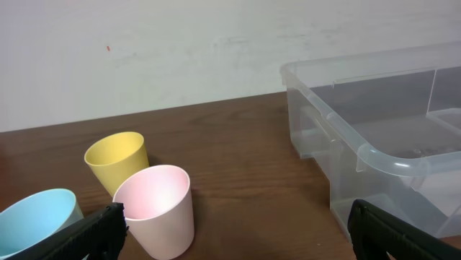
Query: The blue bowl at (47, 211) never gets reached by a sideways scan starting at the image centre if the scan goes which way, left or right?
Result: Right.
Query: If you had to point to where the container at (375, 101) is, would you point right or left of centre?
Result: Right.
